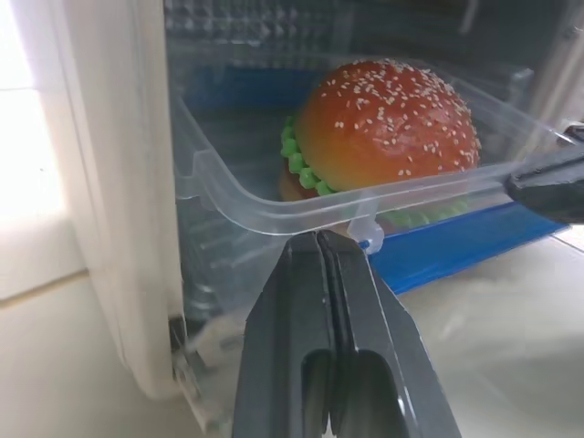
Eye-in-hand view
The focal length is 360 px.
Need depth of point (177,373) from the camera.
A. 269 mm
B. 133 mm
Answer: B.
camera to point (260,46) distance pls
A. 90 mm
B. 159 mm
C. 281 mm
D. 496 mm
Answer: C.
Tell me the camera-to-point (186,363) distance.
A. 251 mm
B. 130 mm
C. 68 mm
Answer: B.
